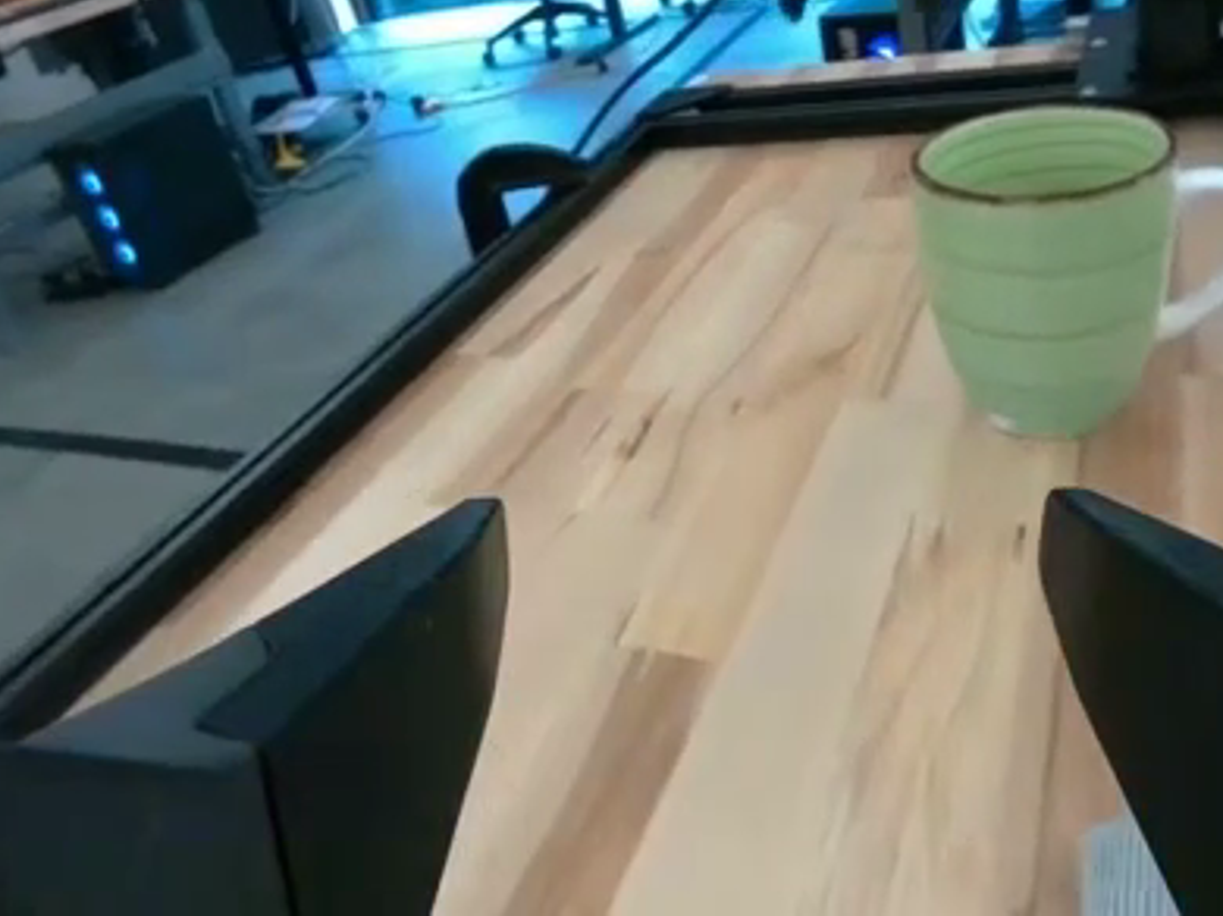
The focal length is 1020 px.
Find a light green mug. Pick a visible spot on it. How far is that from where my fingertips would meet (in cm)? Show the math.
Where the fingertips would meet: pixel (768, 540), depth ~ 11.0 cm
Light green mug: pixel (1030, 302), depth ~ 33.6 cm
Ahead = object depth - fingertip depth = 33.6 - 11.0 = 22.6 cm
Right of the fingertips ~ 10.8 cm
Down from the fingertips ~ -3.9 cm
Straight-line distance = sqrt(ahead**2 + right**2 + down**2) = sqrt(22.6**2 + 10.8**2 + (-3.9)**2) = 25.3 cm
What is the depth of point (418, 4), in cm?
494.9
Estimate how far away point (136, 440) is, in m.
2.35
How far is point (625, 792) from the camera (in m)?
0.28
